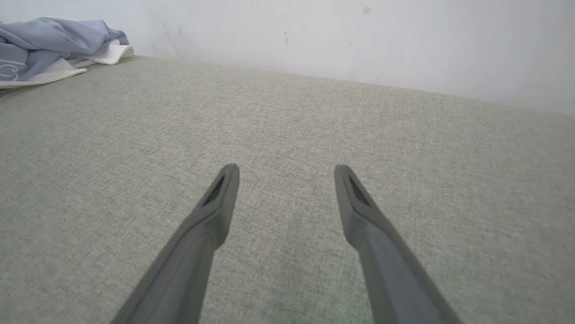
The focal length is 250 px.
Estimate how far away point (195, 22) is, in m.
0.466
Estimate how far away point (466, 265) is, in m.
0.114
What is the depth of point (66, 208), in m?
0.147
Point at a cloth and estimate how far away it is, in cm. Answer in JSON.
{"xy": [20, 46], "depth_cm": 26.5}
